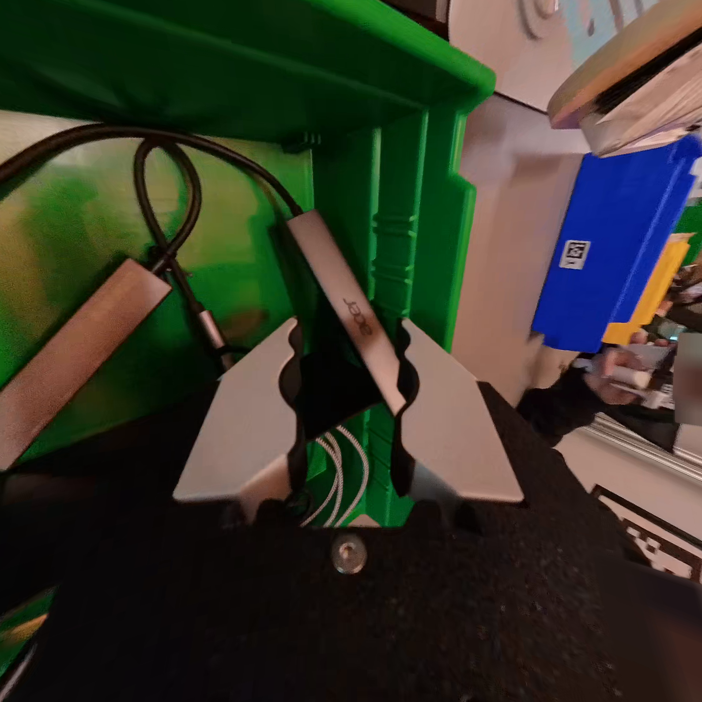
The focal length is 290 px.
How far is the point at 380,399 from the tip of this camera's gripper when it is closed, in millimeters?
47

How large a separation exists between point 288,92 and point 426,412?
0.116 metres

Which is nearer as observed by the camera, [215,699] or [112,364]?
[215,699]

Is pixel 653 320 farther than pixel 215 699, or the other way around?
pixel 653 320

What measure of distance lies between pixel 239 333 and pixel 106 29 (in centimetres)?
13.3

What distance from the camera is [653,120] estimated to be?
0.524 feet

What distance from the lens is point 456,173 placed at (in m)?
0.122

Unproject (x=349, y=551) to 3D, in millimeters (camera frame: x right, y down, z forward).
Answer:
(0, 36, 53)

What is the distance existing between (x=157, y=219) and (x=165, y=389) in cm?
9.0

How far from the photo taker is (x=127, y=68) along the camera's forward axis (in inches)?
3.26

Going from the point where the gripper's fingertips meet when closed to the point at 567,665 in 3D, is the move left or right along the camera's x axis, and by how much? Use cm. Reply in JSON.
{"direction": "right", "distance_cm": 2.9}

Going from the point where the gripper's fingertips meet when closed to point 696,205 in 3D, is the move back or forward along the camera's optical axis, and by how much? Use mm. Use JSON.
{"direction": "forward", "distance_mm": 1054}

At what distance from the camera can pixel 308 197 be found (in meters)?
0.182

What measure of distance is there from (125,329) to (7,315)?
0.130 feet

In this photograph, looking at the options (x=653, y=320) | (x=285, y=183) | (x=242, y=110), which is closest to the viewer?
(x=242, y=110)

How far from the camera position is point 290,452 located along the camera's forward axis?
2.79 inches

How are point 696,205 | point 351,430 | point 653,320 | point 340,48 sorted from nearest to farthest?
point 340,48
point 351,430
point 653,320
point 696,205

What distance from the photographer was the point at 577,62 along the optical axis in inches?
7.74

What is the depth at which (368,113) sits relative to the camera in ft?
0.403

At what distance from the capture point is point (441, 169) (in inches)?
4.87

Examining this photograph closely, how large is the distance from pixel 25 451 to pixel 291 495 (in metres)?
0.147

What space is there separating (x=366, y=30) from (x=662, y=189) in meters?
0.481

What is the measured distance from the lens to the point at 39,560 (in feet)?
0.318

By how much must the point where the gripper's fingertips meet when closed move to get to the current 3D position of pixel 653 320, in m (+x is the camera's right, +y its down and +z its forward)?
(1.160, -0.104, 0.976)

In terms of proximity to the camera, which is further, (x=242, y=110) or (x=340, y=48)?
(x=242, y=110)

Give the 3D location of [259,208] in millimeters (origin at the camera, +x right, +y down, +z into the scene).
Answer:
(-51, -80, 166)

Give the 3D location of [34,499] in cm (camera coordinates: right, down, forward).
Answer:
(-12.6, 5.9, 11.7)
